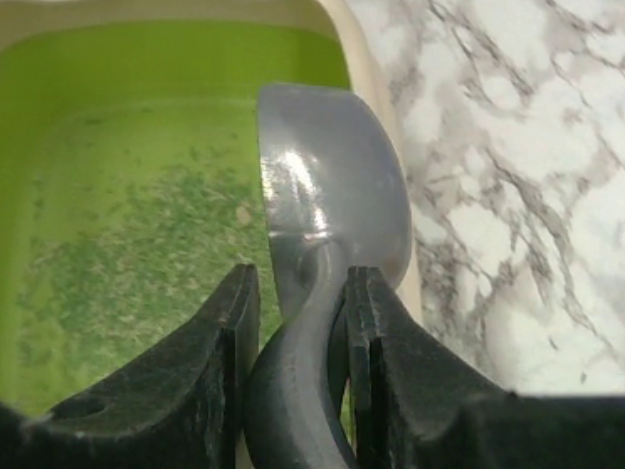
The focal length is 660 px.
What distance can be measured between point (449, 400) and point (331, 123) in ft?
0.406

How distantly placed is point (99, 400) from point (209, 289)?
386 mm

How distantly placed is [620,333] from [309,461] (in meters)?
0.438

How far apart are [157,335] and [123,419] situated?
1.285 feet

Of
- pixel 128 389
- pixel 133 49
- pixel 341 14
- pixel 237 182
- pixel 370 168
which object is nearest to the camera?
pixel 128 389

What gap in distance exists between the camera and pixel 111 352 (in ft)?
1.461

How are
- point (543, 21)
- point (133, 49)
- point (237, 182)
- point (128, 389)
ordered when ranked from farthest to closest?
1. point (543, 21)
2. point (237, 182)
3. point (133, 49)
4. point (128, 389)

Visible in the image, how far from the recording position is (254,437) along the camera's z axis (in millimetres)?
109

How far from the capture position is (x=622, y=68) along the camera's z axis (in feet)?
1.791

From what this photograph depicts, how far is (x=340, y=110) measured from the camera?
19.4cm

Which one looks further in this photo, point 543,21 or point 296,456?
point 543,21

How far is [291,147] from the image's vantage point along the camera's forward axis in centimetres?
18.0

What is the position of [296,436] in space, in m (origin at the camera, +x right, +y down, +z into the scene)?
(-0.002, 0.031, 0.104)

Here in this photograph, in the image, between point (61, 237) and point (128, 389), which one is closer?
point (128, 389)

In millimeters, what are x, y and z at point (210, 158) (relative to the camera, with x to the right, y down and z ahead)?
(-76, -57, 495)

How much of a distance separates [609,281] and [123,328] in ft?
1.147

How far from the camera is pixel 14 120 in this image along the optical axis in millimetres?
448

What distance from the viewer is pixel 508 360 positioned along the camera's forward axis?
0.464 metres

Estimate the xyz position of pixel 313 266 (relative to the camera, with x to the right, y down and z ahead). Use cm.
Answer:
(0.0, 0.8, 16.6)

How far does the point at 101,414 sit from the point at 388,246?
4.72 inches

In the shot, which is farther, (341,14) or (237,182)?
(237,182)

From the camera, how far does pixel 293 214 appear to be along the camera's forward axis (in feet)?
0.574

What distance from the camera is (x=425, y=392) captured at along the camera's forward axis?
7.9cm
